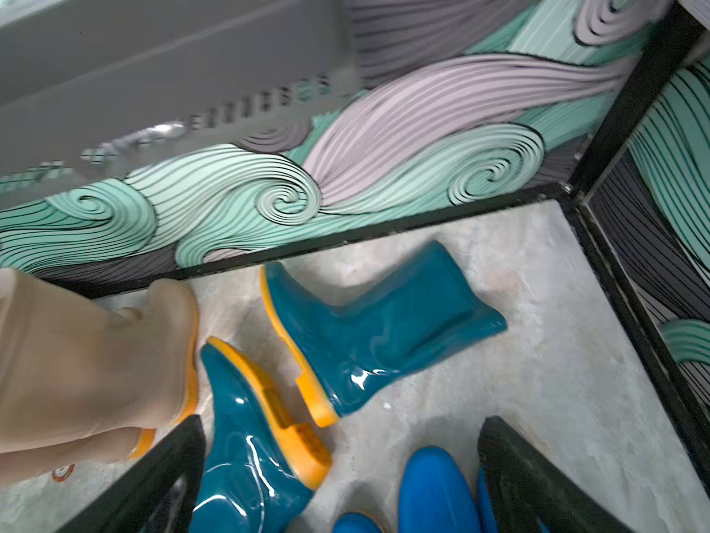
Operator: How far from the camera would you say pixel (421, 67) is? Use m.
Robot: Its depth is about 0.343 meters.
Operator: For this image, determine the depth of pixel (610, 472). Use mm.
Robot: It's about 357 millimeters away.
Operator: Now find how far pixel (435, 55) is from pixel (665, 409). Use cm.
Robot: Estimated: 46.7 centimeters.
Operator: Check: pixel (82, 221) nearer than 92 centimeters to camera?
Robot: yep
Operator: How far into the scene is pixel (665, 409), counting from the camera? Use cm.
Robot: Roughly 37.5 centimeters.
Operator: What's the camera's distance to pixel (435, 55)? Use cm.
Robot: That's 33.4 centimeters.
